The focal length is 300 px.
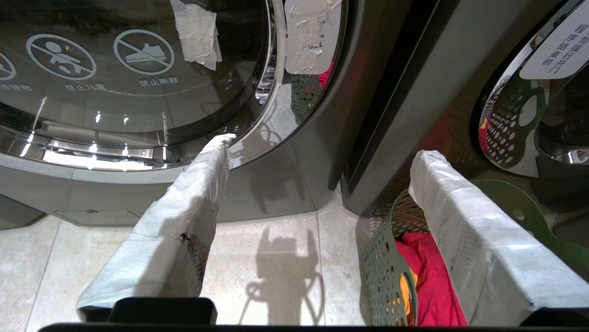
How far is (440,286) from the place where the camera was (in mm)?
571

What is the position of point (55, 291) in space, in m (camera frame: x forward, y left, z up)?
(0.705, 0.562, -0.289)

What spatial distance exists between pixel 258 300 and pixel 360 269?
259mm

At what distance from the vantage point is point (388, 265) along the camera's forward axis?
500mm

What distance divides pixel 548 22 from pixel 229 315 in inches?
29.04

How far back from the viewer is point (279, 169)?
0.543 m

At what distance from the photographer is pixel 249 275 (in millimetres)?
728

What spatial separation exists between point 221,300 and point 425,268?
0.460 metres

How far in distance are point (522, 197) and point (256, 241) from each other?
0.568m

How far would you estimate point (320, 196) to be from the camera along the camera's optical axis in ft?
2.253

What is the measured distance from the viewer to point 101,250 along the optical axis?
0.747m

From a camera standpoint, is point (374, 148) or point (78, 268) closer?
point (374, 148)

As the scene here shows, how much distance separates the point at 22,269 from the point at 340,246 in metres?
0.778

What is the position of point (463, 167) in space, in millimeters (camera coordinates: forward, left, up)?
(535, -306, 2)

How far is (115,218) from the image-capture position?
641mm

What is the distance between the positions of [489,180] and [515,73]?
0.903 feet

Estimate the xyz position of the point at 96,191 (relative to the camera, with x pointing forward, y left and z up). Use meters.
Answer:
(0.522, 0.345, -0.039)

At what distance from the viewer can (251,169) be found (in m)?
0.531

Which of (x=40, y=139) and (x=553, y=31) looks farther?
(x=40, y=139)

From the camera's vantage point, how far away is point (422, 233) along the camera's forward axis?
2.120 ft

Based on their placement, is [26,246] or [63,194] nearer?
[63,194]

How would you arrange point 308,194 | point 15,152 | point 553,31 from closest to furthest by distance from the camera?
point 553,31, point 15,152, point 308,194

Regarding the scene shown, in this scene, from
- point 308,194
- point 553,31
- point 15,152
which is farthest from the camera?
point 308,194
